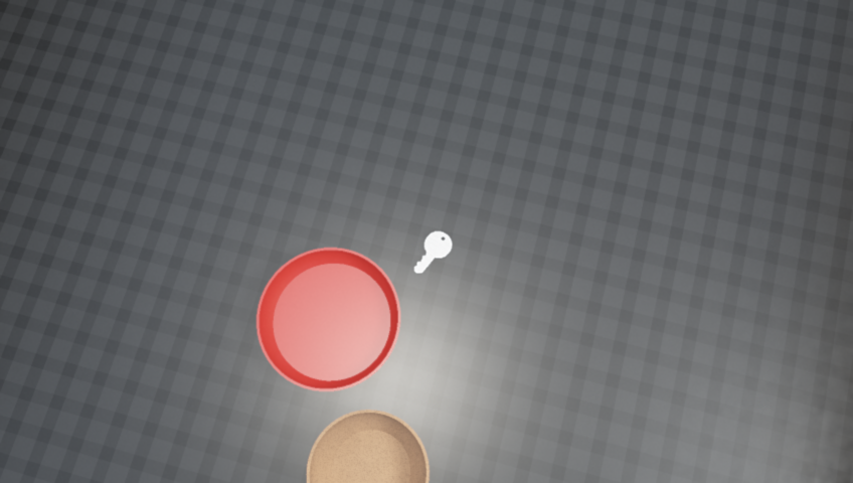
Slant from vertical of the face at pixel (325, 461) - 35 degrees
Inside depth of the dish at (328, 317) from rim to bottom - 19 mm
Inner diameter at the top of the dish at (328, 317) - 113 mm
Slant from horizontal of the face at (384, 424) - 58 degrees
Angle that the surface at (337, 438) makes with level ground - 56 degrees
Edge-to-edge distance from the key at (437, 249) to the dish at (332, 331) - 26 mm
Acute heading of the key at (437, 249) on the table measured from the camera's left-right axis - 60 degrees
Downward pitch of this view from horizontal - 76 degrees
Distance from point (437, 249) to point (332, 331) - 112 mm
